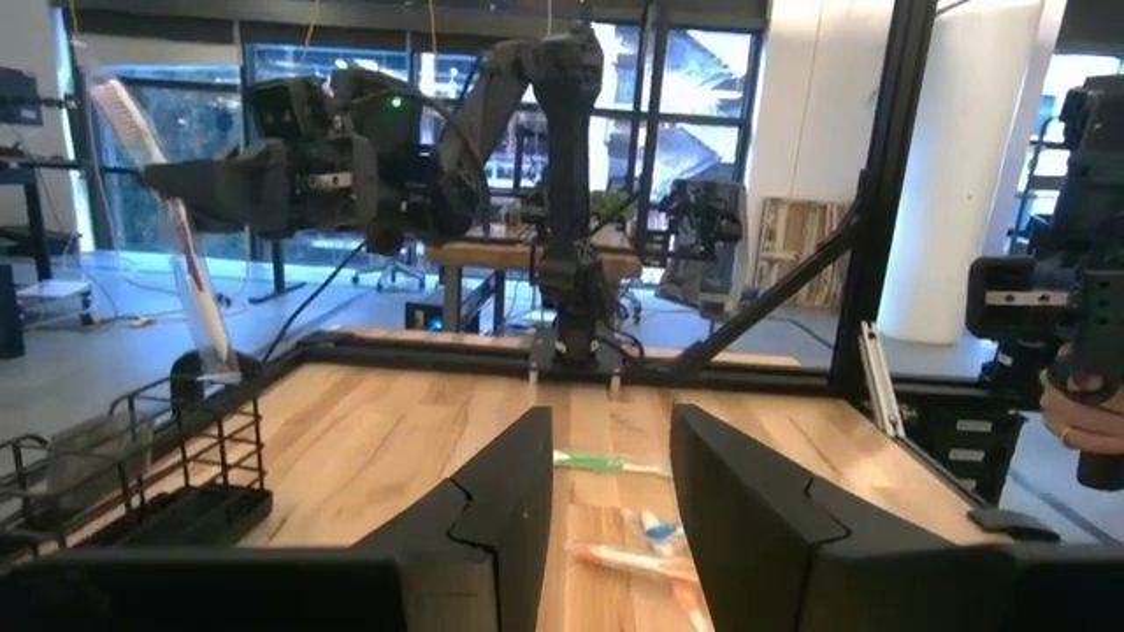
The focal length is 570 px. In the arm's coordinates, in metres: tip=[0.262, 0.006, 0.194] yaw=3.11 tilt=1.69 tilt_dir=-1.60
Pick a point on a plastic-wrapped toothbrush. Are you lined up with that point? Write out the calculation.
Plastic-wrapped toothbrush: at (137, 139)
Spot straight below the gripper: below the image
Gap right in the image ≈ -0.265 m
Gap up in the image ≈ 0.242 m
Image right, in the arm's axes = (cos(yaw), sin(yaw)) = (cos(3.11), sin(3.11)) = (-1.000, 0.032)
Image up, in the arm's axes = (-sin(yaw), cos(yaw)) = (-0.032, -1.000)
Move = gap right · image right + gap up · image up = -0.265 · (-1.000, 0.032) + 0.242 · (-0.032, -1.000) = (0.257, -0.250) m
Goal = tip + move = (0.262, 0.006) + (0.257, -0.250) = (0.519, -0.244) m
Distance to move = √(0.257² + (-0.250)²) = 0.359 m
Lined up (within 0.02 m)? 0.359 ≥ 0.02, so no
